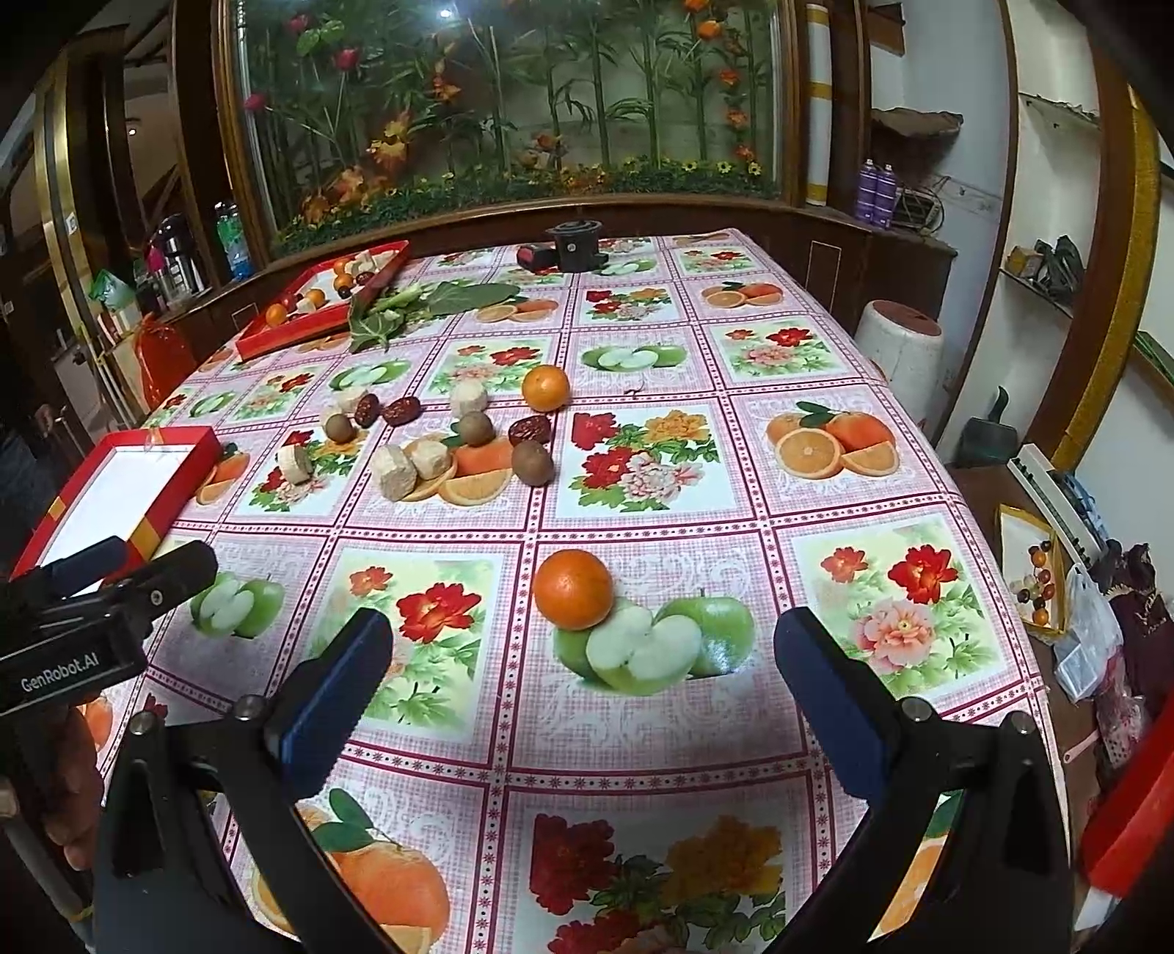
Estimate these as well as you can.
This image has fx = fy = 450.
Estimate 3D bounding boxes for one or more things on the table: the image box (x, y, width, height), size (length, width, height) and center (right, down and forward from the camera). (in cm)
1. brown round nut: [511, 440, 44, 47]; [2.0, 1.6, 2.0]; [-2.9, -0.5, 25.1] cm

